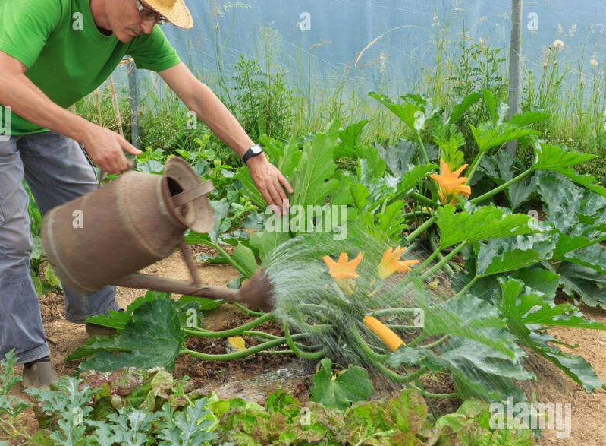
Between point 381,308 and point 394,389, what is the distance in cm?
32

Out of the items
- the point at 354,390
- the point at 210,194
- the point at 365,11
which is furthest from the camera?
the point at 365,11

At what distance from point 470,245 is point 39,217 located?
194cm

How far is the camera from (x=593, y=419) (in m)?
2.98

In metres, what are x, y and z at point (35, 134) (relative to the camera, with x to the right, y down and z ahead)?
(-1.01, -0.33, 3.04)

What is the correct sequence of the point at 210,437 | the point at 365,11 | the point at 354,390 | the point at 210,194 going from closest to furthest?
the point at 210,437
the point at 354,390
the point at 210,194
the point at 365,11

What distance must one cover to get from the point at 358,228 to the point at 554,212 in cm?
138

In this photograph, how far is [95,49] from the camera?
2.85 metres

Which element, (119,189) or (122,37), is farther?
(122,37)

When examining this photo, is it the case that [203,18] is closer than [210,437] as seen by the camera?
No

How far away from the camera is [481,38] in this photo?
5464 millimetres

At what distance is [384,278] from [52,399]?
1.26 metres

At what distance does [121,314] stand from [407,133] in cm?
262

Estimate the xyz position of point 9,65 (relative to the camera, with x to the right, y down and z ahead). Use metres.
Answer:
(-0.90, -0.48, 2.47)

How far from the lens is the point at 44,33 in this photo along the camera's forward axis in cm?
261

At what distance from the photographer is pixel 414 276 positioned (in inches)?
120

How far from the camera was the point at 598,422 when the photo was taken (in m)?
2.95

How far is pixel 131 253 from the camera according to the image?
2.32 meters

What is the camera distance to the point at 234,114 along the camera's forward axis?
17.8ft

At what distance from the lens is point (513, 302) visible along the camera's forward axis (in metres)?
2.74

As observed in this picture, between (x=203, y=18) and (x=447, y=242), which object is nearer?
(x=447, y=242)

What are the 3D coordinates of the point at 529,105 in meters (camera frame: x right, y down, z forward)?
(1.41, -0.72, 4.99)

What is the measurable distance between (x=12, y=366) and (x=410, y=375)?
1.35 m
